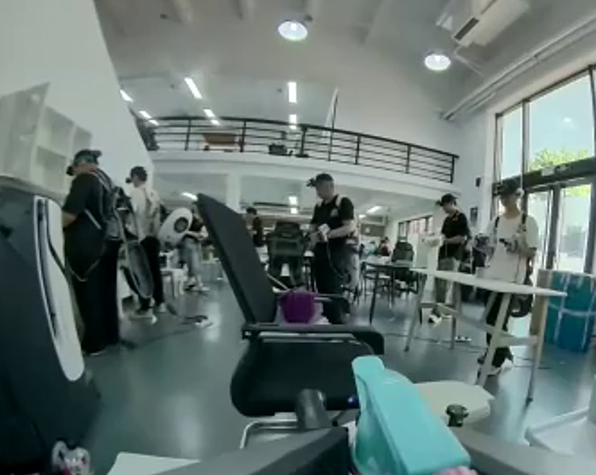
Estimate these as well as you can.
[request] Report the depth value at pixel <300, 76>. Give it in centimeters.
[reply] About 568.4 cm.
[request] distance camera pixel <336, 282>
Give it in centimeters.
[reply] About 250.4 cm.
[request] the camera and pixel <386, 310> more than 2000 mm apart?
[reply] Yes.
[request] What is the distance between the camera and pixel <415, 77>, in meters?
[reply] About 5.483 m.
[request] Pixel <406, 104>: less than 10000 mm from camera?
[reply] Yes.
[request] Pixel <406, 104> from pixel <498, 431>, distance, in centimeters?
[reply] About 636.4 cm.
